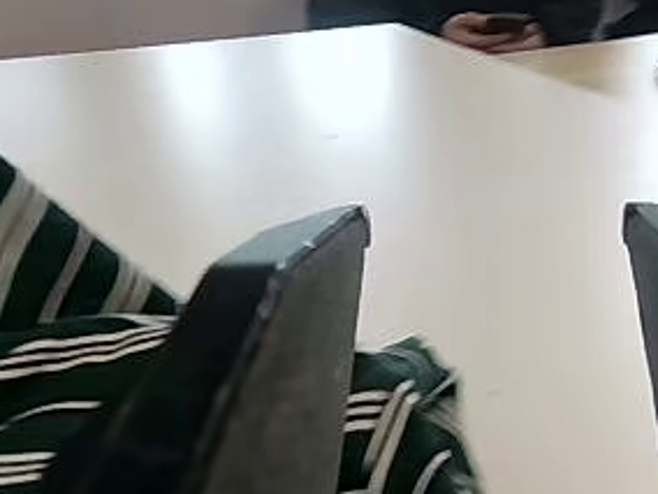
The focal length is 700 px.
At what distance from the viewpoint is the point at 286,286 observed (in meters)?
0.074

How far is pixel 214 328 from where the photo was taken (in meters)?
0.069

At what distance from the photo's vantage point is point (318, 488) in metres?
0.081

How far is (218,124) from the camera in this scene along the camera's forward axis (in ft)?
1.968

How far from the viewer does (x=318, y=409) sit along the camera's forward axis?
81mm

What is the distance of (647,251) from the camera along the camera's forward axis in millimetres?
82
